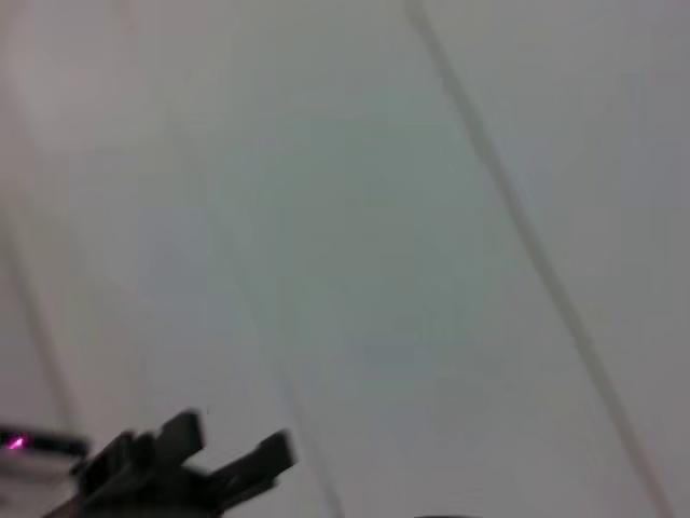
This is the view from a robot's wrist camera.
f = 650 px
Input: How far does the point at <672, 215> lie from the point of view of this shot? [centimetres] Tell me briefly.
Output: In this image, the depth of the point at <672, 215> is roughly 36.7 cm.
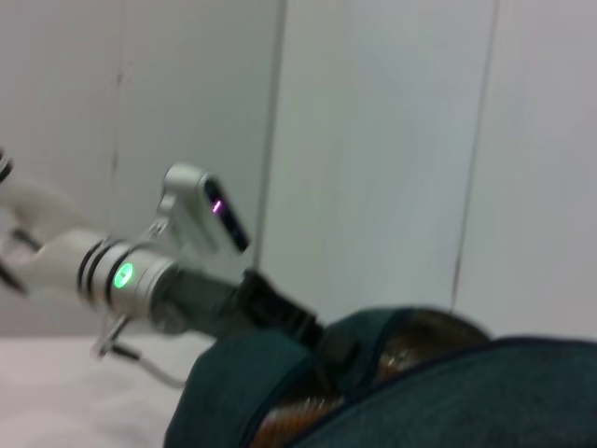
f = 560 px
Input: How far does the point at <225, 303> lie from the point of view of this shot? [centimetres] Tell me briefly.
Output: In this image, the depth of the point at <225, 303> is roughly 32.8 cm.
